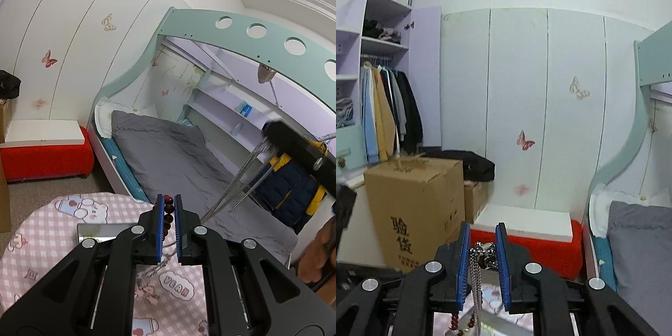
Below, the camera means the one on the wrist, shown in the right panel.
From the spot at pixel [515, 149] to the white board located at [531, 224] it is 0.5 meters.
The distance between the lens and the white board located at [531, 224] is 1.3 meters.
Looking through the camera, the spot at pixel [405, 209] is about 0.9 meters away.
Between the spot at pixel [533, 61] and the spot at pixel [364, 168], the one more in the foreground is the spot at pixel [364, 168].
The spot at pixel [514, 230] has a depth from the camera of 1.2 meters.
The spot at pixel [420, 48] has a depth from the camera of 1.3 meters.
